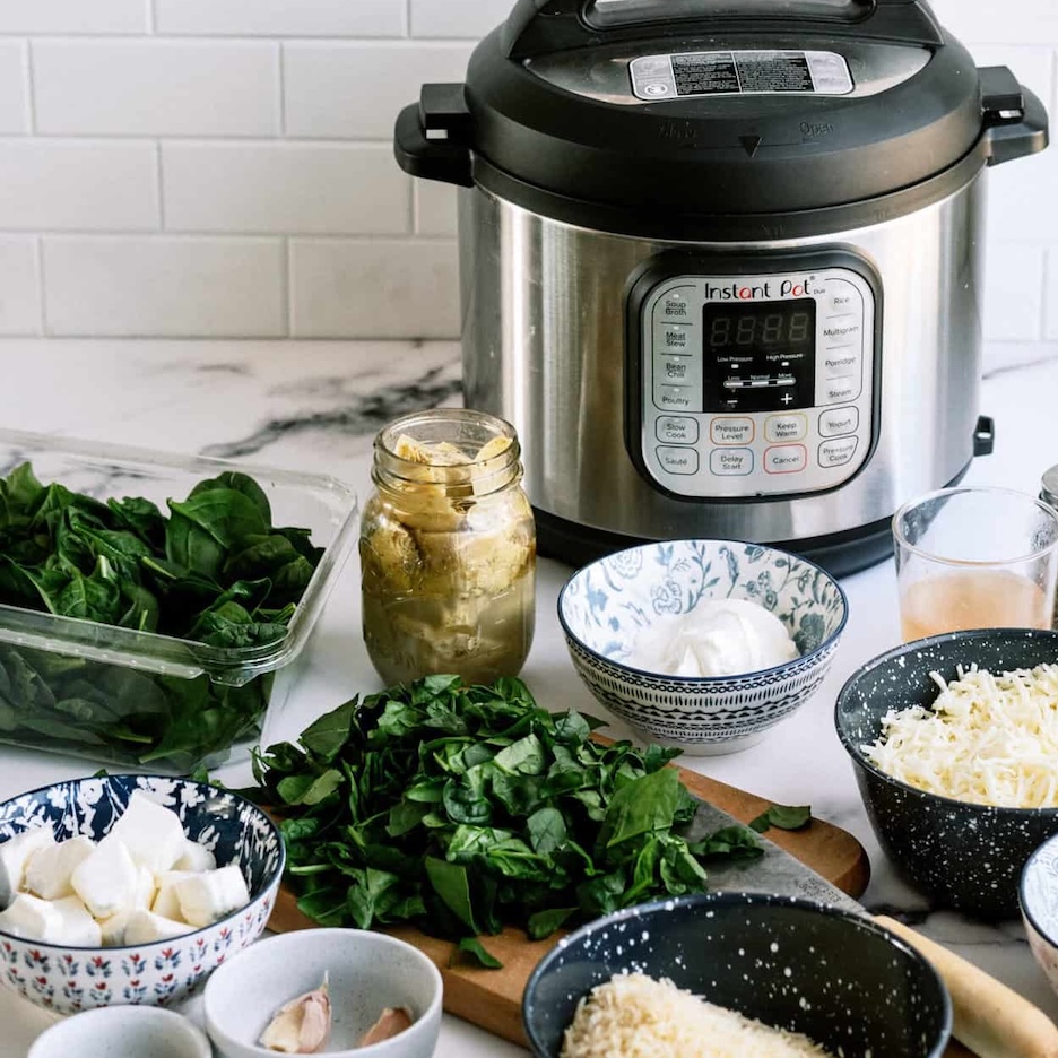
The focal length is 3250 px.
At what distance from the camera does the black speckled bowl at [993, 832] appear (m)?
1.35 meters

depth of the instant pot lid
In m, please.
1.61 meters

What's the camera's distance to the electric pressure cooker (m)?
1.59 meters

